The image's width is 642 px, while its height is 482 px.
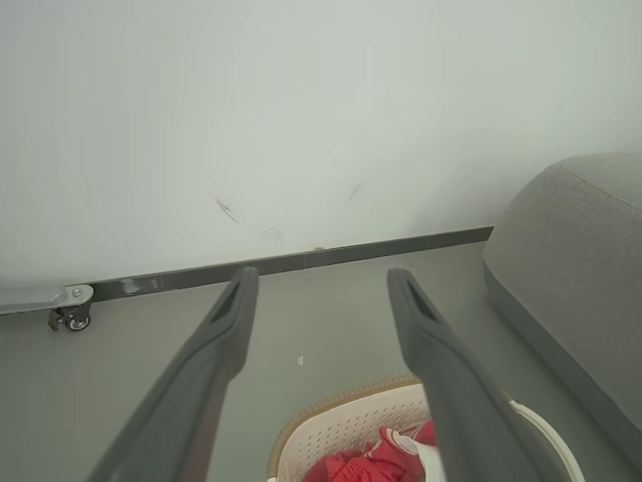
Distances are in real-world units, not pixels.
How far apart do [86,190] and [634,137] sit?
1.270 m

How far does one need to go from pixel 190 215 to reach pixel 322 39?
37.7 centimetres

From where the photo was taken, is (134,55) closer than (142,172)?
Yes

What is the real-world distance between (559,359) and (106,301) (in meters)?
0.830

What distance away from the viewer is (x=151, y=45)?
0.438 m

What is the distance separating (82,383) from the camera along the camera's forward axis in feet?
1.721

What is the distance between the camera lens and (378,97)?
569mm

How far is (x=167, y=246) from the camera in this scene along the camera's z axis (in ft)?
2.092

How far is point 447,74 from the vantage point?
1.890ft

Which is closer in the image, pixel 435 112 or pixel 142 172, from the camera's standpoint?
pixel 142 172

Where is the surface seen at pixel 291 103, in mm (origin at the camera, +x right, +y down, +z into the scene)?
(-49, -228, 537)

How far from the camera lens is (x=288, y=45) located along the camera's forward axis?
1.583 ft

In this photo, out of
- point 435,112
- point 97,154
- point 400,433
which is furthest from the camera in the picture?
point 435,112

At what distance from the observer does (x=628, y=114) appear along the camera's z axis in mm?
752

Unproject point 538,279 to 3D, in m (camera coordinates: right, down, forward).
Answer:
(0.350, 0.062, 0.514)

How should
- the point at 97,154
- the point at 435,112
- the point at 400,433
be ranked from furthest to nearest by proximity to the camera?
the point at 435,112 → the point at 97,154 → the point at 400,433

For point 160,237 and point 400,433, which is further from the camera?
point 160,237

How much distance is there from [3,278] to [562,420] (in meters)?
0.987

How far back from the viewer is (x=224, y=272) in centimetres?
71.0

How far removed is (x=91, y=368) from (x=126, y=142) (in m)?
0.376

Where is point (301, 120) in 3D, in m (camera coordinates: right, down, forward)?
(-0.033, -0.207, 0.558)

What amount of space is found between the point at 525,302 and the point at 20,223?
857 millimetres

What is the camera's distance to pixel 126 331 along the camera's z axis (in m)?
0.609
